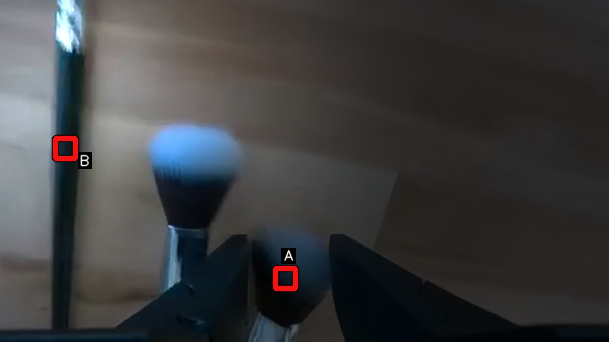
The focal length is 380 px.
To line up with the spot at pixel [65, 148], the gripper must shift left.
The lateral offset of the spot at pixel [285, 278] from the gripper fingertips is 3 millimetres left.
